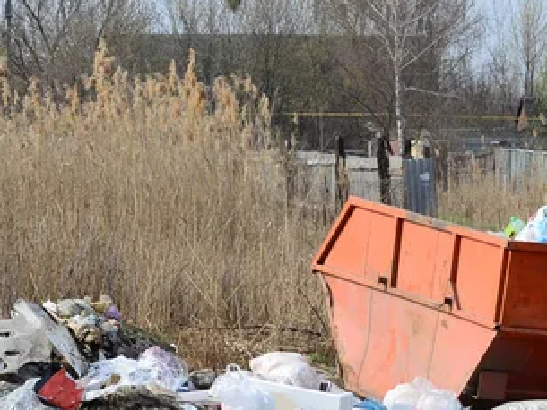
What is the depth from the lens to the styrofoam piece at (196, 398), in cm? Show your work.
Edges: (176, 398), (215, 396)
Real span across the view ≈ 21.1 cm
Span in pixels = √((215 - 176)² + (398 - 396)²) = 39 px
Focal length ≈ 2920 px
Depth = focal length × real span / span in pixels = 2920 × 21.1 / 39 = 1579.8 cm
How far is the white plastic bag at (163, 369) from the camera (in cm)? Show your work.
Edges: (148, 348), (184, 389)
Real span across the view ≈ 33.2 cm
Span in pixels = √((184 - 148)² + (389 - 348)²) = 55 px
Depth = focal length × real span / span in pixels = 2920 × 33.2 / 55 = 1762.6 cm
